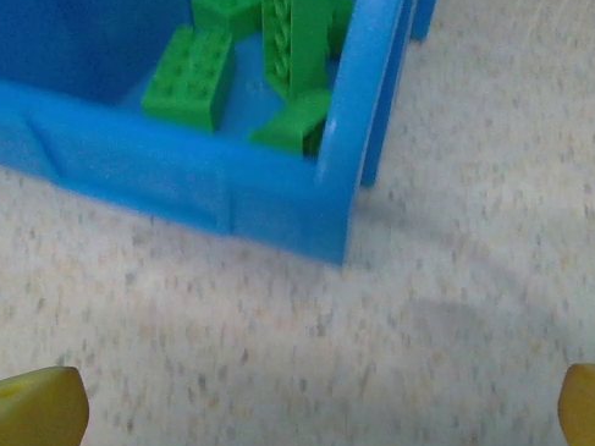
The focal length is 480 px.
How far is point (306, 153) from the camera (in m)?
0.194
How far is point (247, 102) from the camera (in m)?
0.246
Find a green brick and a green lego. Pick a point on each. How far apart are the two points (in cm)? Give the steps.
Green brick: at (297, 4), depth ≈ 20.6 cm
Green lego: at (188, 87), depth ≈ 21.8 cm
Difference in the image plane ≈ 6.0 cm
Depth difference = 21.8 - 20.6 = 1.2 cm
Total distance = √(difference in the image plane² + depth difference²) = √(6.0² + 1.2²) = 6.1 cm
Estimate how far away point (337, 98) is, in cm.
12.7
